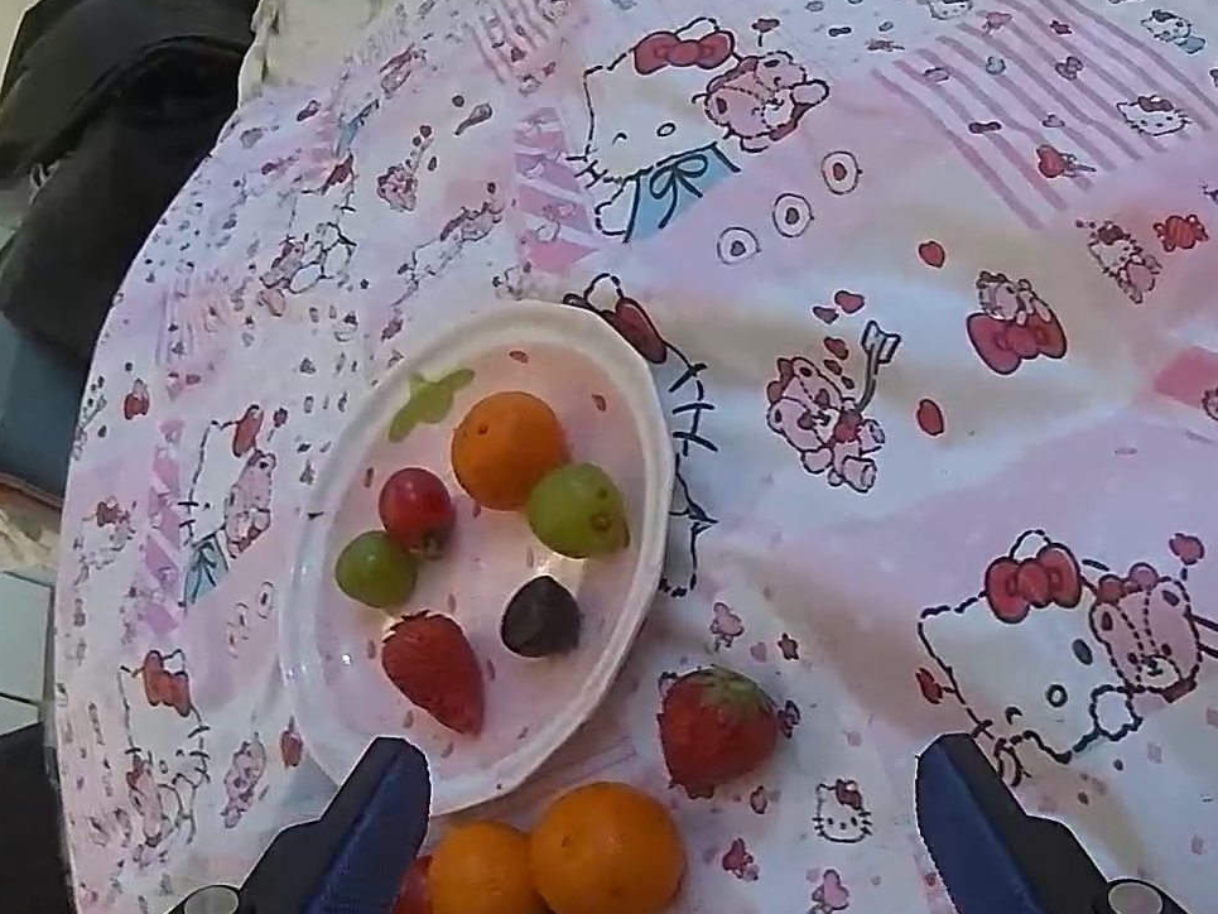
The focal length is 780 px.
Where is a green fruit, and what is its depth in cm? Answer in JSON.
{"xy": [573, 509], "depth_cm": 24.7}
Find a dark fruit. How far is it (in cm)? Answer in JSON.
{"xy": [545, 623], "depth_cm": 24.9}
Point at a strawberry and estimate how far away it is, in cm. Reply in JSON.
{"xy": [425, 658], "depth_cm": 25.7}
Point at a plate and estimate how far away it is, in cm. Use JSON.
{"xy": [566, 355], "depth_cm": 28.6}
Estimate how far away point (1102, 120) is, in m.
0.178
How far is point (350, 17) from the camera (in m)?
0.714
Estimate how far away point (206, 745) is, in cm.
35.2
